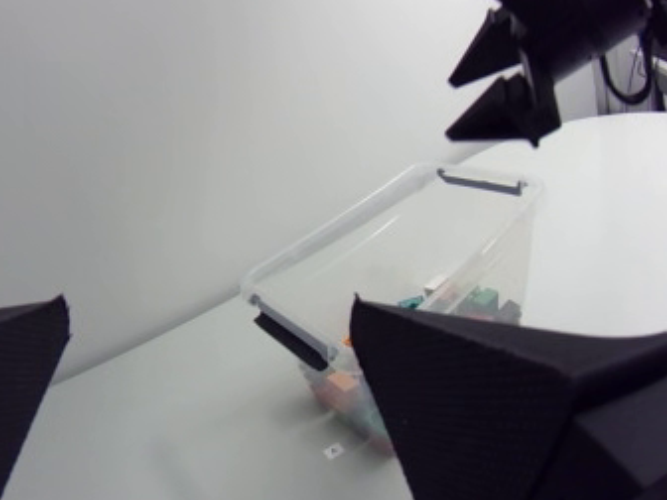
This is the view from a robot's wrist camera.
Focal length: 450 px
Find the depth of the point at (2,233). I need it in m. 0.52m
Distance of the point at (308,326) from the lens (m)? 0.35m
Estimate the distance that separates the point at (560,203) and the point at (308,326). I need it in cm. 55cm
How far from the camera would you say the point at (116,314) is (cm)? 65cm
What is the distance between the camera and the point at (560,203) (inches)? 28in
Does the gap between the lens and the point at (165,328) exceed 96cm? no
